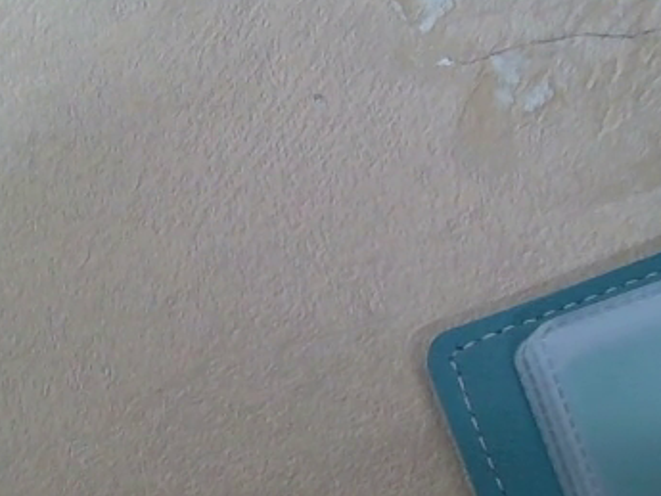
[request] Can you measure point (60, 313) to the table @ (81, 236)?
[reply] 13 millimetres
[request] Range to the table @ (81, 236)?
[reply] 123 millimetres
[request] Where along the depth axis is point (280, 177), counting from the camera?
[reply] 121 millimetres
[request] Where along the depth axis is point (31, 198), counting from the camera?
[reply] 126 millimetres
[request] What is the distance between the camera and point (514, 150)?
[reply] 117 millimetres
